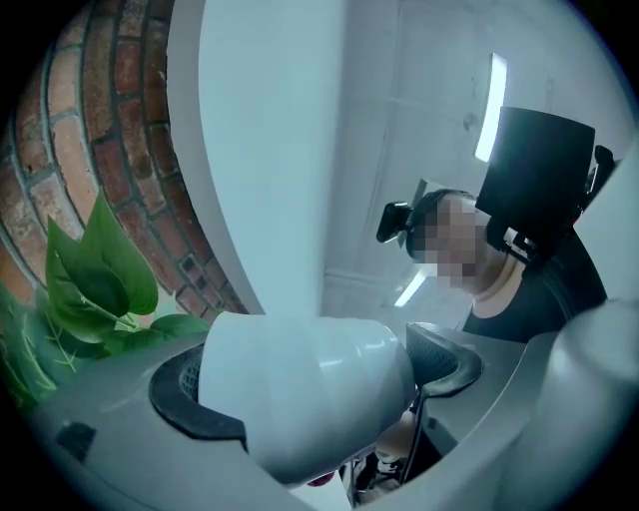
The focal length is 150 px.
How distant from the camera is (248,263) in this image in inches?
15.10

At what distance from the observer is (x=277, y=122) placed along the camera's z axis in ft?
1.13

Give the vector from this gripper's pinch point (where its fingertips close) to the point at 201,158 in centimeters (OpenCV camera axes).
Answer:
(-21.8, -22.0, 8.1)

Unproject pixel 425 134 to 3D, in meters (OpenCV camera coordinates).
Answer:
(1.224, -1.449, 1.317)

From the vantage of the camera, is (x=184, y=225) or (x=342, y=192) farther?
(x=342, y=192)

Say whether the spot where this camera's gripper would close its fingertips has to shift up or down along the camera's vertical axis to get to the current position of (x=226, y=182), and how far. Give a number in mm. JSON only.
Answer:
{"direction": "up", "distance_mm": 195}

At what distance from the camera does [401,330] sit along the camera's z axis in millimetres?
3674

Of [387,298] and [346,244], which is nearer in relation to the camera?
[346,244]

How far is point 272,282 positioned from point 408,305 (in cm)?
338.9

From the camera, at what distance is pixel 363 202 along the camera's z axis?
1917 mm

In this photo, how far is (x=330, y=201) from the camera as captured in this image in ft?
5.27

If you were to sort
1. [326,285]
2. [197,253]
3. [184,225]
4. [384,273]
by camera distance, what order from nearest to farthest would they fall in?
[184,225], [197,253], [384,273], [326,285]

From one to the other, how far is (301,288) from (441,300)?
3297 millimetres

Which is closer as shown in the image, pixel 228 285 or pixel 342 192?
pixel 228 285

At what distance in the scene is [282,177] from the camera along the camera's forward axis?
0.47 metres

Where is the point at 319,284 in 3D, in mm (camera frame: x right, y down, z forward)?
(-64, 422, 2089)

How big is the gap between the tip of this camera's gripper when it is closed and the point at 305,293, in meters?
1.18

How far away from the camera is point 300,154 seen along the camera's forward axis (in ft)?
1.85

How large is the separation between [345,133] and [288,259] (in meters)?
1.61

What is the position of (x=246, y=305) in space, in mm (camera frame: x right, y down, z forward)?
(-316, 209, 561)

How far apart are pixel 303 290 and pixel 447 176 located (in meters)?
2.29

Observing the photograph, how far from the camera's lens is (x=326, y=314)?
3.92m

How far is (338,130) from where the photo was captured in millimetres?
1250

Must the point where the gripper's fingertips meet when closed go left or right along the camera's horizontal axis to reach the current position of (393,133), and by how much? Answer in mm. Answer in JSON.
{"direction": "right", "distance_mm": 817}

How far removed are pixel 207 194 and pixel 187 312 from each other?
339mm

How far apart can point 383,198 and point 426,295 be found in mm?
2228

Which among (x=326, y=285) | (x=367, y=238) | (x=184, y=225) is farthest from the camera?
(x=326, y=285)
